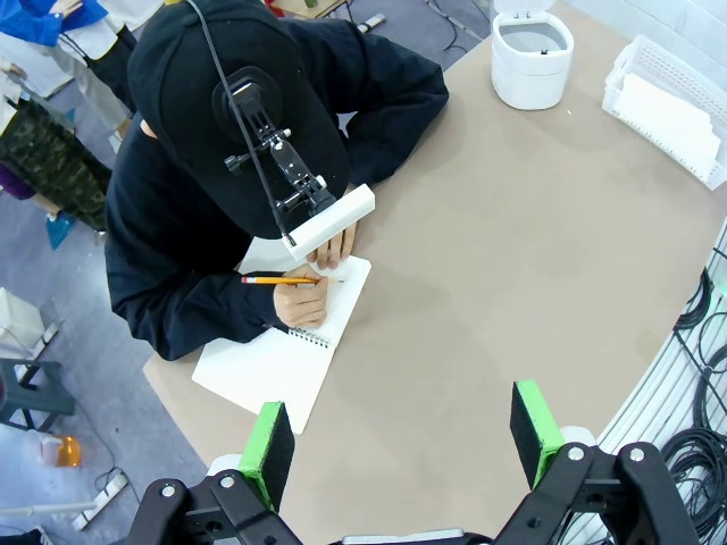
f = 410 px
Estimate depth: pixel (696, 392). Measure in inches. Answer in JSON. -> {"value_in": 22.4}
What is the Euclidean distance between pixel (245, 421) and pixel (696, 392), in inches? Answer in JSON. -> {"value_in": 31.9}
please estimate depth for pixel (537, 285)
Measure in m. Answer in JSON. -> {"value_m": 0.565}
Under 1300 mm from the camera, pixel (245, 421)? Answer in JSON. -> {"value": true}
